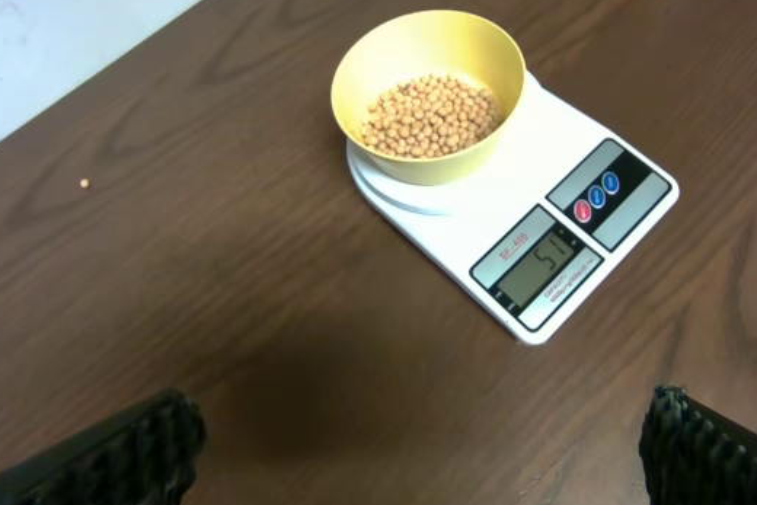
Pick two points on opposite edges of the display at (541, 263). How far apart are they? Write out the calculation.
Actual size ≈ 5.0 cm
Edges: (509, 296), (564, 241)
Size in the image = √((564 - 509)² + (296 - 241)²) = 78 px
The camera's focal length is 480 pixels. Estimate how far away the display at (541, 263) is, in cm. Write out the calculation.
Distance from the camera = focal length × actual size / size in the image = 480 × 5.0 / 78 = 30.8 cm
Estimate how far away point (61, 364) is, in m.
0.321
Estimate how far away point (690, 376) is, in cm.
27.2
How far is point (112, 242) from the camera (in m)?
0.362
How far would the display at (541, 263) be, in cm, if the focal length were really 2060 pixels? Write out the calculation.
Distance from the camera = focal length × actual size / size in the image = 2060 × 5.0 / 78 = 132.1 cm
